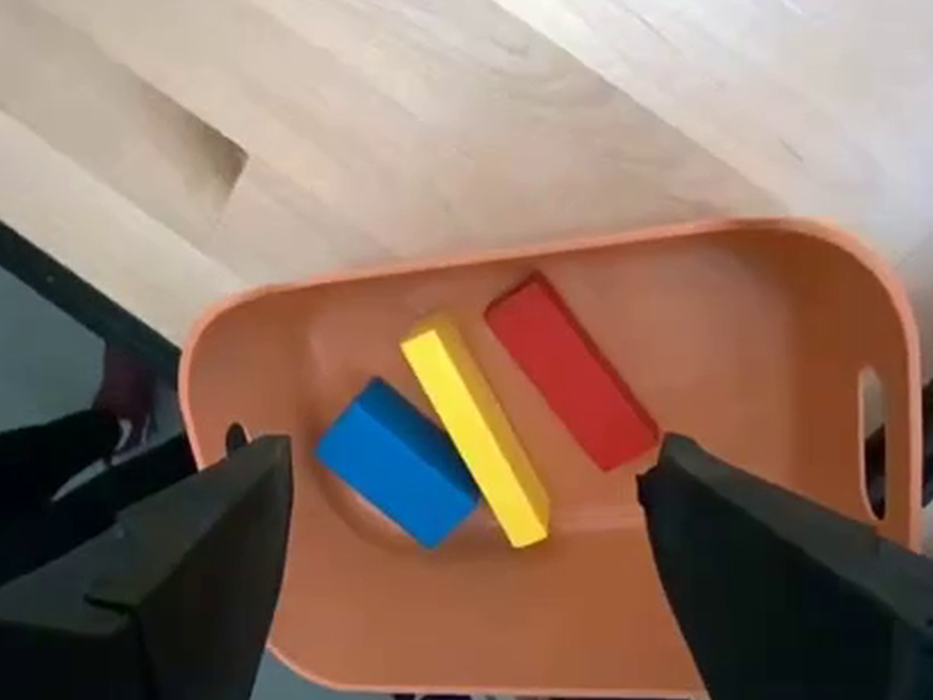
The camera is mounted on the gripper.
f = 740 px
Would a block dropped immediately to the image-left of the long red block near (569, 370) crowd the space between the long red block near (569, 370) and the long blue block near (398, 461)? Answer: Yes.
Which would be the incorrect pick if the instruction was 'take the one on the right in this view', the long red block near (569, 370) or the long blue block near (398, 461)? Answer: The long blue block.
